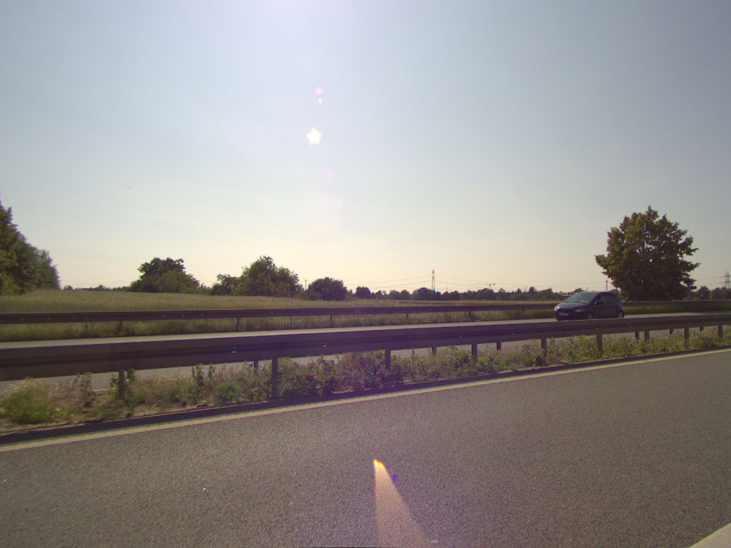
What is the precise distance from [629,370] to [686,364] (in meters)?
1.72

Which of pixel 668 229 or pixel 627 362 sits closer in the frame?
pixel 627 362

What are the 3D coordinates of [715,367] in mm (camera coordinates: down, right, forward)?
(1558, 6028, 7950)

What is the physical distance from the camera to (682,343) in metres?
11.6

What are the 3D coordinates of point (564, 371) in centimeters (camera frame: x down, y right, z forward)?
(156, 330, 759)

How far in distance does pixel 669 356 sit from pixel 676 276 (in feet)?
116

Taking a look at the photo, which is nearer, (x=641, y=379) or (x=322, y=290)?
(x=641, y=379)

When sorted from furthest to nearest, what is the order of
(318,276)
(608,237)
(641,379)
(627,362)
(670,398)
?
(318,276)
(608,237)
(627,362)
(641,379)
(670,398)

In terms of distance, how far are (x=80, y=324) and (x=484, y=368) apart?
1297 cm

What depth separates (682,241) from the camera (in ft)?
126

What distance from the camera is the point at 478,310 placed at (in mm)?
24133

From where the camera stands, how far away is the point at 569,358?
29.7ft

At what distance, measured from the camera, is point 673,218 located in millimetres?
38983

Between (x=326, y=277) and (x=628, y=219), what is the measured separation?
28200 millimetres

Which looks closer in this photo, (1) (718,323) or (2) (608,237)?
(1) (718,323)

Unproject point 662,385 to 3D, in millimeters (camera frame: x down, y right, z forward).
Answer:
(1569, 4324, 6705)

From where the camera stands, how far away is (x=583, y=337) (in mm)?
10732

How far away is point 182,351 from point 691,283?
42.7 m

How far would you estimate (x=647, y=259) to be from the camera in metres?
37.0

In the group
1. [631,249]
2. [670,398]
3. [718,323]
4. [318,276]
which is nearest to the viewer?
[670,398]

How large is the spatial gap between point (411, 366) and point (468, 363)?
3.69ft

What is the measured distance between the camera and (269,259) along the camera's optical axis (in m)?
56.7

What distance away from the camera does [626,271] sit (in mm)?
38640
